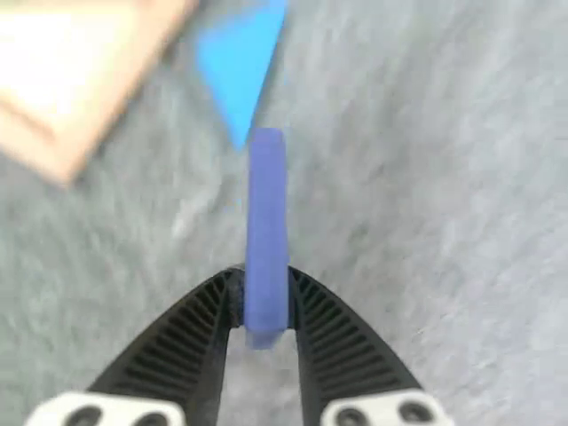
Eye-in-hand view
The direct distance between the light blue triangle seen at <237, 60> and the spot at pixel <504, 99> works out to thirteen centimetres.
In the real scene, the spot at pixel <216, 145> and the spot at pixel <223, 86> are separated by two centimetres, point to point.
For the light blue triangle seen at <237, 60> versus the spot at pixel <445, 139>, the deeper object is the spot at pixel <445, 139>.
Between the spot at pixel <223, 86> and the spot at pixel <504, 99>, the one closer to the camera is the spot at pixel <223, 86>.
In this image, the depth of the spot at pixel <502, 169> is roughly twenty-one centimetres.
